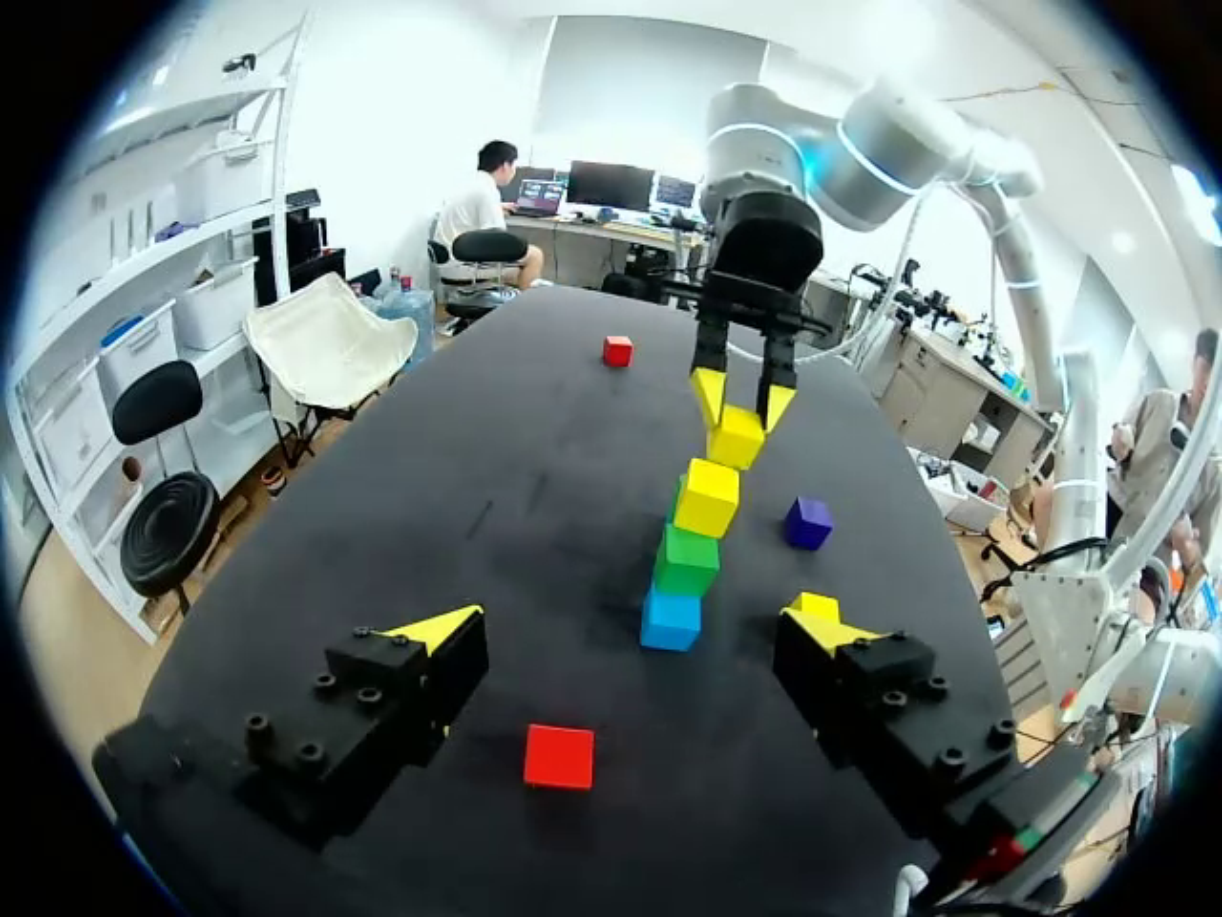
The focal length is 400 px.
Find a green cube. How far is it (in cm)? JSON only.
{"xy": [690, 562], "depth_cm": 21.5}
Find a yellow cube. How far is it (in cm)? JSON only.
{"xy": [707, 507], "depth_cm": 21.9}
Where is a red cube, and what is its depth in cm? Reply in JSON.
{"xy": [558, 753], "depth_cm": 14.9}
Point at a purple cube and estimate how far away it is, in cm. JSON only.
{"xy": [808, 524], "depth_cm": 30.5}
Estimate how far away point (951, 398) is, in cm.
152.9
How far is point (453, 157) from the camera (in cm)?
203.8
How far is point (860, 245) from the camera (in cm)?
229.0
